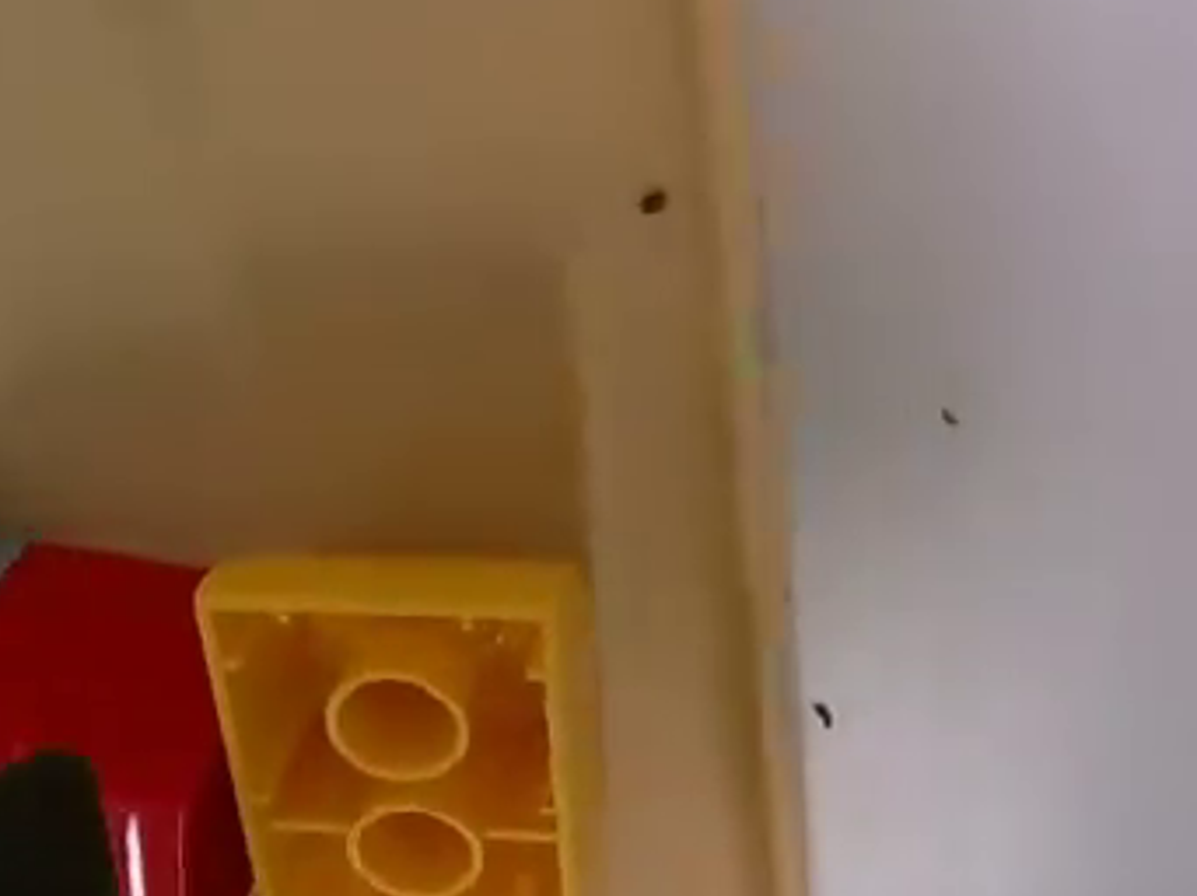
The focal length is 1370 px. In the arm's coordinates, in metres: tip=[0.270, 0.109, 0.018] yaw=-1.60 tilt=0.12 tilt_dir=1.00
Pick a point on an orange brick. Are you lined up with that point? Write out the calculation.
Orange brick: pixel (393, 838)
Going straight down, the gripper lands at: (734, 479)
Error right in the picture ~ -0.033 m
Error up in the picture ~ -0.032 m
Picture right, in the arm's axes = (cos(yaw), sin(yaw)) = (cos(-1.60), sin(-1.60)) = (-0.029, -1.000)
Picture up, in the arm's axes = (-sin(yaw), cos(yaw)) = (1.000, -0.029)
Move = error right * picture right + error up * picture up = -0.033 * (-0.029, -1.000) + (-0.032) * (1.000, -0.029) = (-0.031, 0.034) m
Target = tip + move = (0.270, 0.109) + (-0.031, 0.034) = (0.239, 0.143) m
Length of the move = sqrt((-0.031)**2 + 0.034**2) = 0.046 m
Lined up (within 0.02 m)? 0.046 >= 0.02, so no
